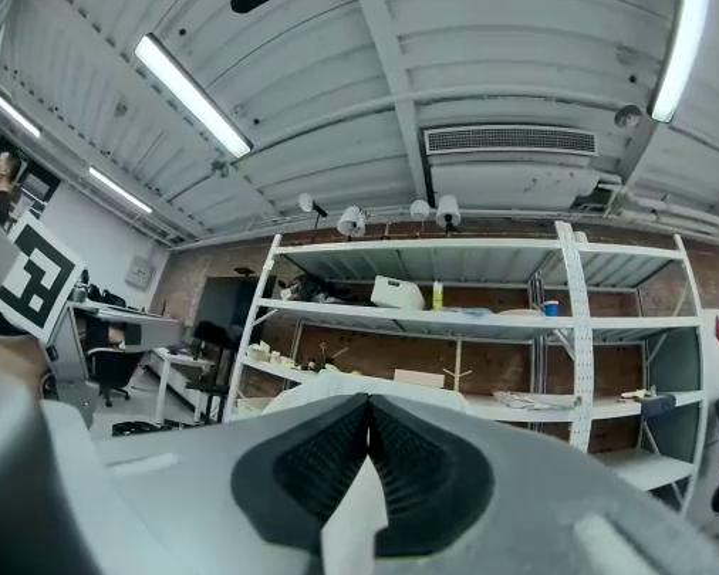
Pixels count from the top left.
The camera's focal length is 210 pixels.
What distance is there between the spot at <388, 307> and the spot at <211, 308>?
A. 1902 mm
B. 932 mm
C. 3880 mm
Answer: A. 1902 mm
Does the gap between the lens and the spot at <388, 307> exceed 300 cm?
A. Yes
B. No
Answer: B. No
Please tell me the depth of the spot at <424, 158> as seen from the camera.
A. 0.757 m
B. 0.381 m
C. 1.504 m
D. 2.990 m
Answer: C. 1.504 m
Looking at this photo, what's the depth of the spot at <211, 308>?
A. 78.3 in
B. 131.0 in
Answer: A. 78.3 in
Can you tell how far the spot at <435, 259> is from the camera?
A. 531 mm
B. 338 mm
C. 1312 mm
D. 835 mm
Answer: C. 1312 mm
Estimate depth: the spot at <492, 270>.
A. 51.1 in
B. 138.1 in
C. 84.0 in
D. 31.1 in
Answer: A. 51.1 in
